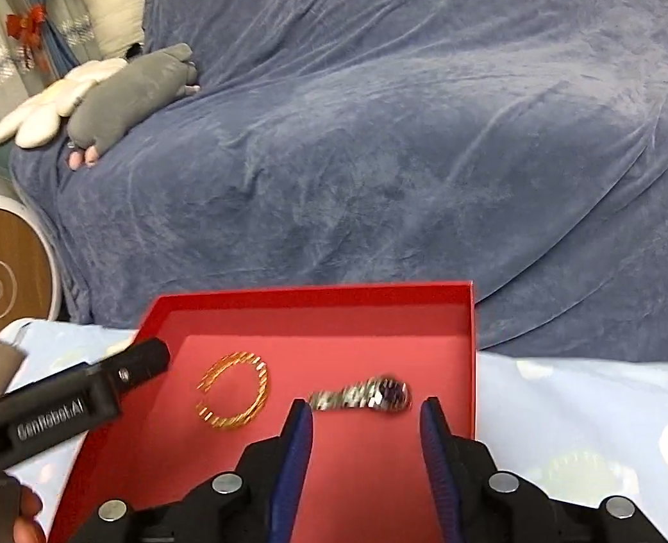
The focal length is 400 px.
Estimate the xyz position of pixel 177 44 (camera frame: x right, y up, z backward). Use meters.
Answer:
(-0.502, 0.722, -1.030)

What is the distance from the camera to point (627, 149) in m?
0.456

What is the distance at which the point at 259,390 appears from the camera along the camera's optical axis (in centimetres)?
26.0

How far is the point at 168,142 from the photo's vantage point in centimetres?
78.5

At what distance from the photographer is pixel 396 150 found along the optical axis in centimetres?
59.3

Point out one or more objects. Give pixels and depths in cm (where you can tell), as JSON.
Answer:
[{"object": "silver watch", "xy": [364, 395], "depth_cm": 22.2}, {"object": "red box", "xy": [466, 338]}]

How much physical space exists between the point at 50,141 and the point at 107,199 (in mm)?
376

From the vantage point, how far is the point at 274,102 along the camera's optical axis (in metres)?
0.773

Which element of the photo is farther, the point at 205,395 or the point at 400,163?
the point at 400,163

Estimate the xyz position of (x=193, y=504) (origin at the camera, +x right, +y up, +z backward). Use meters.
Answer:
(-0.031, -0.048, -0.069)

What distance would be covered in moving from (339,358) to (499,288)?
444 millimetres

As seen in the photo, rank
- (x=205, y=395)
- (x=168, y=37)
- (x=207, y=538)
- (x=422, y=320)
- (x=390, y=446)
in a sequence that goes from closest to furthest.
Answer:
1. (x=207, y=538)
2. (x=390, y=446)
3. (x=422, y=320)
4. (x=205, y=395)
5. (x=168, y=37)

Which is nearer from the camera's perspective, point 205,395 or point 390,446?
point 390,446

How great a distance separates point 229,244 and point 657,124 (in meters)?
0.831

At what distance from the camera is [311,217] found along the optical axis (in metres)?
0.700

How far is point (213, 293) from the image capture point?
279 mm

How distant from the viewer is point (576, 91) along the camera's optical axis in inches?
19.72

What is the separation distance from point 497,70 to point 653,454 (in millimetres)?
651
